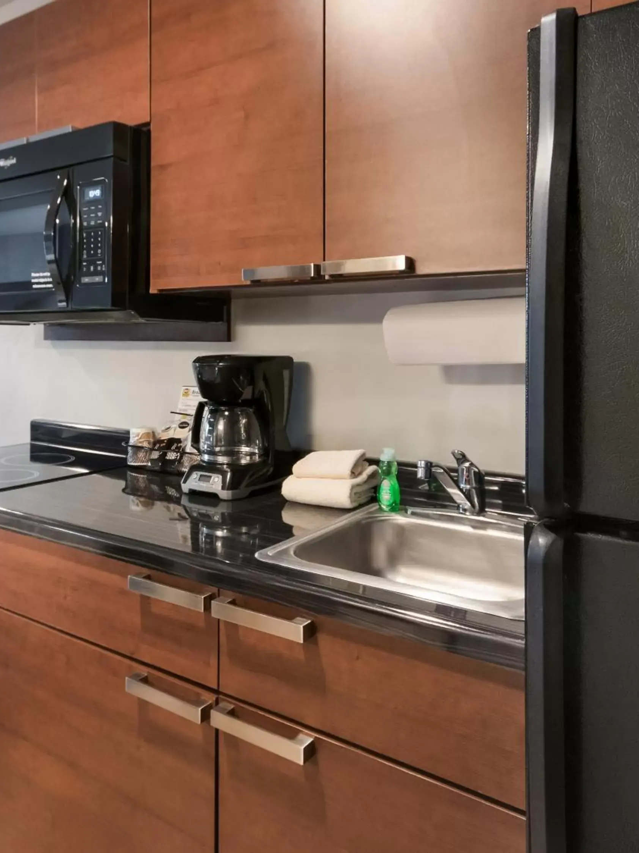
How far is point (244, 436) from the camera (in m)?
1.71
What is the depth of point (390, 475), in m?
1.52
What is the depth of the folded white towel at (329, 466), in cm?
156.7
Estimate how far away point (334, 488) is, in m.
1.53
